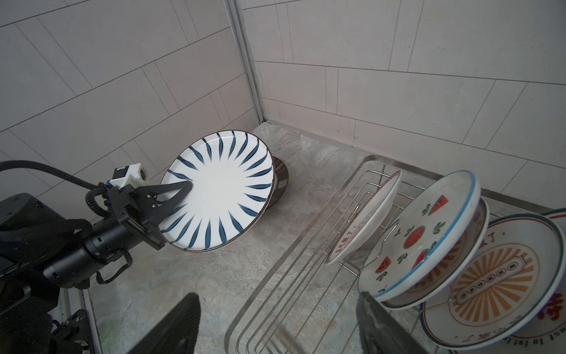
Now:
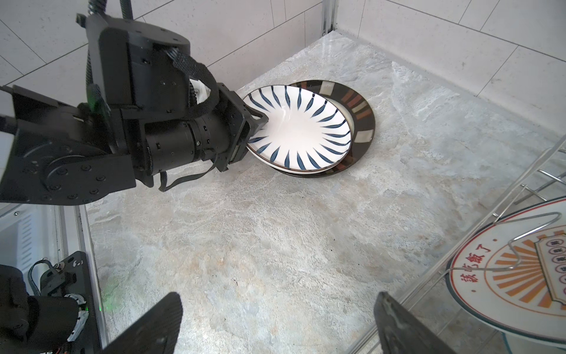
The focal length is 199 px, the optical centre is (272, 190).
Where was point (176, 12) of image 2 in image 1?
[155, 132]
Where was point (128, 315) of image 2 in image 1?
[122, 347]
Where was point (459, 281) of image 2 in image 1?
[334, 253]
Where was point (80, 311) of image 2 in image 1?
[84, 350]
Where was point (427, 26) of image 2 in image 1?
[313, 114]
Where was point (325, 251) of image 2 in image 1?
[264, 262]
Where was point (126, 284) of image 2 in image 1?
[120, 324]
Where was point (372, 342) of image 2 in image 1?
[296, 311]
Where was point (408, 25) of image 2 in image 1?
[304, 114]
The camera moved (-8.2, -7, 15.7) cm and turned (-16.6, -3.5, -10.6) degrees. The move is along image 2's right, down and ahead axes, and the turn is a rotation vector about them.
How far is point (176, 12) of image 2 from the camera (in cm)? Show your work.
Match in image 1: (155, 132)
Lens distortion: small, but non-square pixels can throw off triangulation
Estimated depth ~ 38.2 cm
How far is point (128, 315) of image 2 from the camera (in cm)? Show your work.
Match in image 1: (122, 347)
Lens distortion: small, but non-square pixels can throw off triangulation
Estimated depth ~ 29.3 cm
